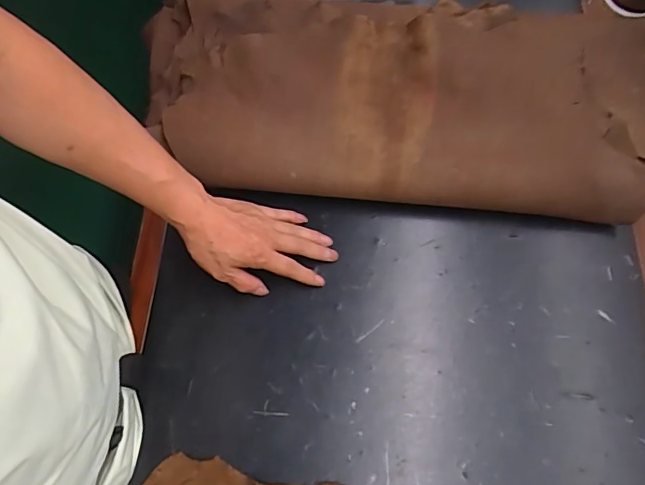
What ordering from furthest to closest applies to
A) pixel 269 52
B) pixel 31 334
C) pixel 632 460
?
pixel 269 52
pixel 632 460
pixel 31 334

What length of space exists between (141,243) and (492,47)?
0.519 metres

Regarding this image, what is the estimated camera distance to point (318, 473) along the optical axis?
0.489 metres

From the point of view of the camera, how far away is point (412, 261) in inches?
22.55

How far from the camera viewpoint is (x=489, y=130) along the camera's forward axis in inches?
22.54

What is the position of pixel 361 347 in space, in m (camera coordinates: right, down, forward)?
(0.044, 0.118, 0.535)

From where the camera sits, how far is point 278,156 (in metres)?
0.558

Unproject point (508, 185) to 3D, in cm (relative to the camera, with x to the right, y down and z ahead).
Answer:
(22.3, -6.8, 56.0)

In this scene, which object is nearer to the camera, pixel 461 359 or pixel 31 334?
pixel 31 334

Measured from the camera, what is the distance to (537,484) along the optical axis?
0.480 meters

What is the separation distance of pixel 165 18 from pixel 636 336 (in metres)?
0.751

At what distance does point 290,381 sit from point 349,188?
0.766 feet

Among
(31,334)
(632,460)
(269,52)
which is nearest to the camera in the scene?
(31,334)

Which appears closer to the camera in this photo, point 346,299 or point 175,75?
point 346,299

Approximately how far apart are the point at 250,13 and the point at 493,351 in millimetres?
531

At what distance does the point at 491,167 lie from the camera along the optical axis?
55.8 centimetres

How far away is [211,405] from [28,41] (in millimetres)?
376

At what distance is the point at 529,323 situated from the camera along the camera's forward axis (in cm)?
53.9

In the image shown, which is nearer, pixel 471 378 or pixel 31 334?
pixel 31 334

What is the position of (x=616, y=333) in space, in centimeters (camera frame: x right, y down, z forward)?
(33.6, 10.3, 53.3)

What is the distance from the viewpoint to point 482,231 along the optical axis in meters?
0.583

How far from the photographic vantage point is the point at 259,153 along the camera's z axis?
559 millimetres

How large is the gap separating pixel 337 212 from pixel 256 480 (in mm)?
311
